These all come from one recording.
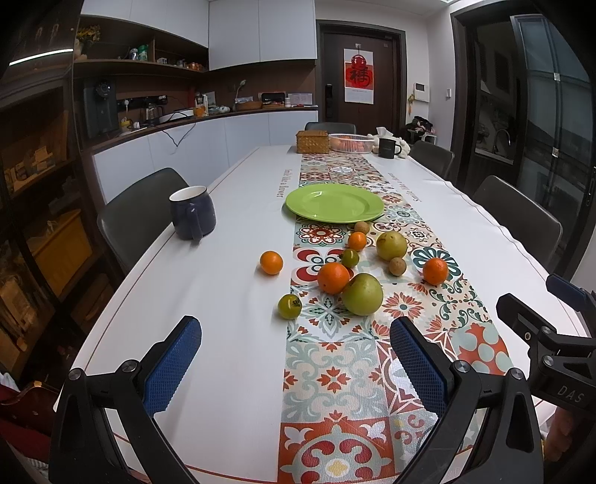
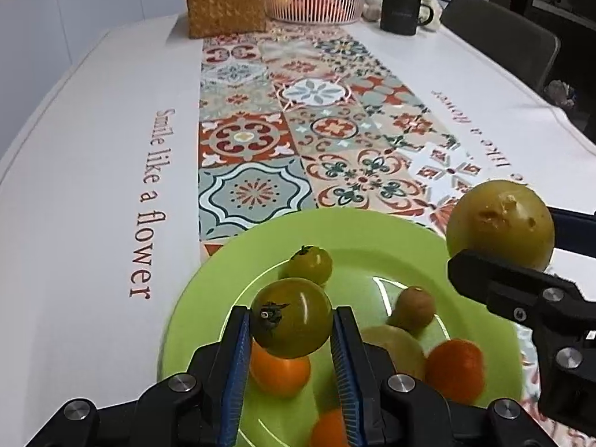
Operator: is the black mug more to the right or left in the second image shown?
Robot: right
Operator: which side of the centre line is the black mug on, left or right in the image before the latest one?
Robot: left
